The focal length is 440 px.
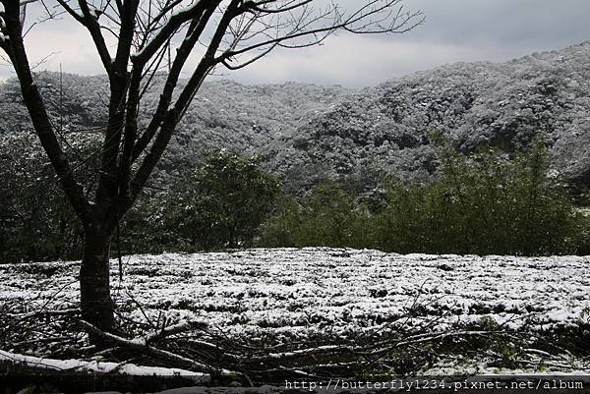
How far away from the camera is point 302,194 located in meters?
31.8

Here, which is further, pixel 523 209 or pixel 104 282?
pixel 523 209

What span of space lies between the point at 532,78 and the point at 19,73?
52.4 meters

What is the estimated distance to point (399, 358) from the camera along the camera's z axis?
91.6 inches

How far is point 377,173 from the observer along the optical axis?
34188mm

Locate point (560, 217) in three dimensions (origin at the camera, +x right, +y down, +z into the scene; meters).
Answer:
(8.67, 0.67, 14.40)

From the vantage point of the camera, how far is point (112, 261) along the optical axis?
11984mm

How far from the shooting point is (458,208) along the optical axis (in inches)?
611

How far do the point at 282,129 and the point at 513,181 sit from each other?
41.3 metres

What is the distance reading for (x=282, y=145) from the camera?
45.8 metres

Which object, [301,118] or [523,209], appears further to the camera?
[301,118]

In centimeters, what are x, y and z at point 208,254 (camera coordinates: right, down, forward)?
(-292, 197, 1501)

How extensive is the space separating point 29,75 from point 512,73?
193ft

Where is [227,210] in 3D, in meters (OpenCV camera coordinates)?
(-3.14, 0.64, 20.59)

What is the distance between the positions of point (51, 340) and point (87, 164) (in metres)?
1.04

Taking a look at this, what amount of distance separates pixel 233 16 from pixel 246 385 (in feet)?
7.95

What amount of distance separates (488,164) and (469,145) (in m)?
25.1

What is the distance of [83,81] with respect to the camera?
44.7m

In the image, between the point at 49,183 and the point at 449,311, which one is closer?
the point at 49,183

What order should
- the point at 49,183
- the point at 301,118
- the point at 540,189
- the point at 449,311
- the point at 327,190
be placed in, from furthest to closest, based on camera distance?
1. the point at 301,118
2. the point at 327,190
3. the point at 540,189
4. the point at 449,311
5. the point at 49,183

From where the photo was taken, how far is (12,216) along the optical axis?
57.0ft

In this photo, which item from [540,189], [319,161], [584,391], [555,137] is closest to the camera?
[584,391]

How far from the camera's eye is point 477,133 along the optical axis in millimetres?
39844
